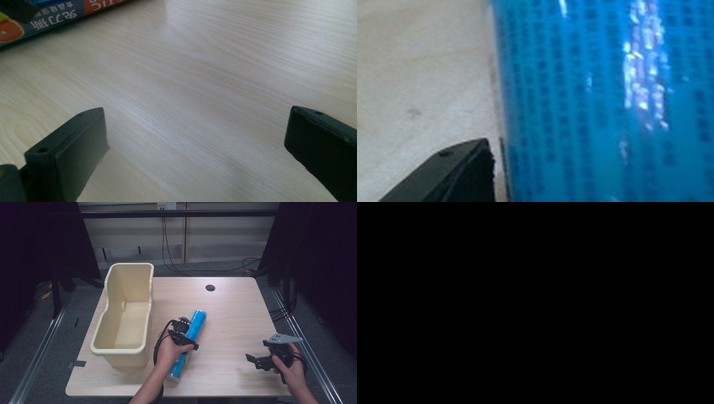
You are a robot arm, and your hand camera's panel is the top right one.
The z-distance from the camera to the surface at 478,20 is 13.5 cm.
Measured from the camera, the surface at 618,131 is 6.7 cm away.
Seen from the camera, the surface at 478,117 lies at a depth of 12.8 cm.
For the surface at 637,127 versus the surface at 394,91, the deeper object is the surface at 394,91.
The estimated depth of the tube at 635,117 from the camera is 6.7 cm.
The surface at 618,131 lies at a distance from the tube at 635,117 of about 0.4 cm.
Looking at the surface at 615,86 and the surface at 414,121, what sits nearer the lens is the surface at 615,86.
